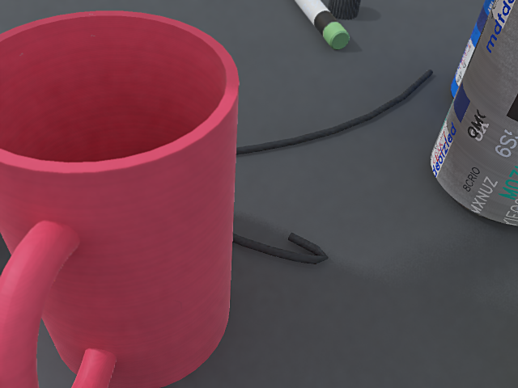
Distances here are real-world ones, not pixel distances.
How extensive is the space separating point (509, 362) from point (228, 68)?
15.6 cm

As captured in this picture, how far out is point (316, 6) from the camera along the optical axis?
14.24 inches

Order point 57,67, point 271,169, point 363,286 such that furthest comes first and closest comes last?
point 271,169 > point 363,286 > point 57,67

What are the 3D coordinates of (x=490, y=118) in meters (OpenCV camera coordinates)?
(0.098, -0.032, 0.210)

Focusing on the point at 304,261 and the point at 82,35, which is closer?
the point at 82,35

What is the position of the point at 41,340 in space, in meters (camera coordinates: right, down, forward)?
(-0.081, 0.055, 0.186)

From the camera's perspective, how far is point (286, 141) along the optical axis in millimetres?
270

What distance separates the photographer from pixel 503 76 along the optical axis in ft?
0.653

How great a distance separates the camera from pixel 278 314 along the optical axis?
0.657 feet

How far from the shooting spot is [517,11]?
0.186 metres

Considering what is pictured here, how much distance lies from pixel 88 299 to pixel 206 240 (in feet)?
0.114

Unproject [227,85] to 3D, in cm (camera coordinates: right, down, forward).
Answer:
(-0.8, -2.7, 12.3)

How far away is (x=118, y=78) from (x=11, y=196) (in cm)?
6.4

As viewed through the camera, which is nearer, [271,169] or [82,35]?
[82,35]

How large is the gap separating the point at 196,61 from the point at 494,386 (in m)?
0.157

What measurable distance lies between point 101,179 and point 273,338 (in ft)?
0.378

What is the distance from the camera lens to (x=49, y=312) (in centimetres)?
14.6

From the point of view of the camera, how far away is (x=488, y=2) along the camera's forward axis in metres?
0.269

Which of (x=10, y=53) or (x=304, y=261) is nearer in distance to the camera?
(x=10, y=53)

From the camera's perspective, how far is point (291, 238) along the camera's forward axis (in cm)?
22.4

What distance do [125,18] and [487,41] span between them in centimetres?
14.7

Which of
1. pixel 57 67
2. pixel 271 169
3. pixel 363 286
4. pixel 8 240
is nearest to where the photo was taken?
pixel 8 240

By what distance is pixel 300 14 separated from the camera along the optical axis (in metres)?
0.381
